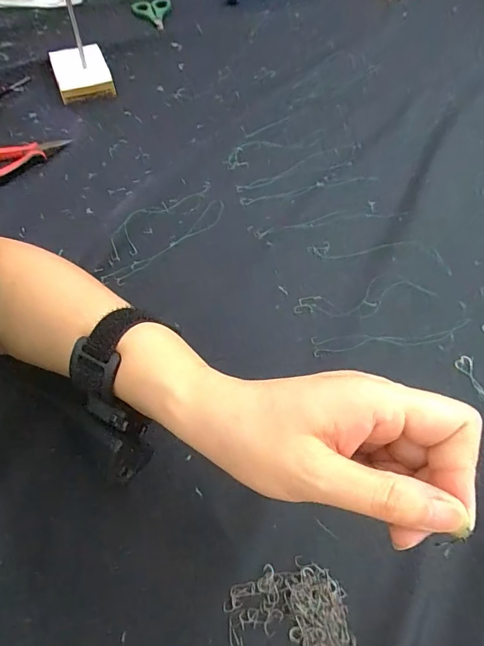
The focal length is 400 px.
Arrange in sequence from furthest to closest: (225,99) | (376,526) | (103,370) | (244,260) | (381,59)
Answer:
(381,59)
(225,99)
(244,260)
(376,526)
(103,370)

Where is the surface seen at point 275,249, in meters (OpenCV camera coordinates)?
(0.030, -0.069, 0.415)

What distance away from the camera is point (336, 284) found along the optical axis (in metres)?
0.394

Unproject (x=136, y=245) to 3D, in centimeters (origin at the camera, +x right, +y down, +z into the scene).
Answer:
(-10.8, -7.3, 39.8)

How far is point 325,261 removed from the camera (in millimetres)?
411

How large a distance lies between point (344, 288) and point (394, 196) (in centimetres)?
14.6

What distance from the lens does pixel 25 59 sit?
588mm

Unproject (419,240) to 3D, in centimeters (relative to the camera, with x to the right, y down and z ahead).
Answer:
(17.5, -7.7, 43.9)

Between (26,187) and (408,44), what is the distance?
0.586 meters

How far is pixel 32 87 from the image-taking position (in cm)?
55.8

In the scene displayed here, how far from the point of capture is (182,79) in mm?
582

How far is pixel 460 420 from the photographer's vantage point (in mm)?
168

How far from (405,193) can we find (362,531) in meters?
0.359

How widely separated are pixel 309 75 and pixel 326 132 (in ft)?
0.403

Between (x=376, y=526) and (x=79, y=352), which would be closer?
(x=79, y=352)

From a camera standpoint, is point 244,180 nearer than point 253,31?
Yes

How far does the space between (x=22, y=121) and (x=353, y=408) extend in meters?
0.556

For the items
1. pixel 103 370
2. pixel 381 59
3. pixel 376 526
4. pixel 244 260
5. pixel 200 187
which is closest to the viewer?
pixel 103 370

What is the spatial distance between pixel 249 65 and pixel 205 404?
0.570 m

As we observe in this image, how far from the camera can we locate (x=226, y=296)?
37.5cm

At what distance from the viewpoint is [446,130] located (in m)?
0.557

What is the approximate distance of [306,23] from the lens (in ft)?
2.330

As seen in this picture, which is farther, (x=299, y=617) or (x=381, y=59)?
(x=381, y=59)
